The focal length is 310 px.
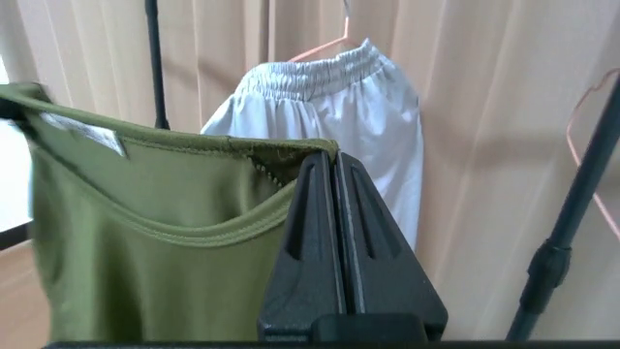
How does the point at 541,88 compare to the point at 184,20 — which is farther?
the point at 184,20

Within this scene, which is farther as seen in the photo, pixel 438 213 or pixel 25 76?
pixel 25 76

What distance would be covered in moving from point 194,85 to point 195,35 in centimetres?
10.6

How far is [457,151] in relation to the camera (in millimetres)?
559

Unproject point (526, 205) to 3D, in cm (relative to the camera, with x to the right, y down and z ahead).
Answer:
(37.8, 5.0, 54.0)

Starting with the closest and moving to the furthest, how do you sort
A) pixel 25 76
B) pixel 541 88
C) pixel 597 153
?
1. pixel 597 153
2. pixel 541 88
3. pixel 25 76

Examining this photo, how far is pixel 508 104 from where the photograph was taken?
1.630 feet

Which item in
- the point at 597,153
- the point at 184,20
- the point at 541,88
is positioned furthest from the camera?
the point at 184,20

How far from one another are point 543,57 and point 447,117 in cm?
15.6

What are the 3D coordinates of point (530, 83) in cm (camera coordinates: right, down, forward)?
(33.8, -14.1, 47.3)

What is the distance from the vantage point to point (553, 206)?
52.4cm

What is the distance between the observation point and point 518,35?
0.456 metres

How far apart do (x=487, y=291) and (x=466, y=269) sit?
0.191 feet

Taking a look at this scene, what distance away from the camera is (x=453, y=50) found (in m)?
0.500

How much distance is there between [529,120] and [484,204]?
163 millimetres

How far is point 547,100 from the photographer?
0.472 m

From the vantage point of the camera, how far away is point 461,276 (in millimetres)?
645

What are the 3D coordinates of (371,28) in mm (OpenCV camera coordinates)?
(107, -252, 533)

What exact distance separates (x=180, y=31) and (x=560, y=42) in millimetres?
681

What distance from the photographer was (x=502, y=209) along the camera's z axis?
22.09 inches

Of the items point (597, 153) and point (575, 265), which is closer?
point (597, 153)

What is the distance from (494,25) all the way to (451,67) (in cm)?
7.9

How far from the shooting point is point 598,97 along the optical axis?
1.479 ft
